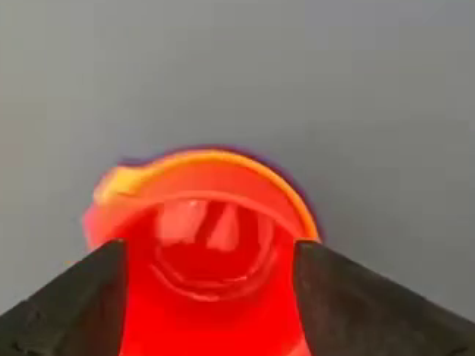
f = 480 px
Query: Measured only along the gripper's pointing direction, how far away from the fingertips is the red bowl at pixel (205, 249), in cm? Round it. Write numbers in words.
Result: seven centimetres
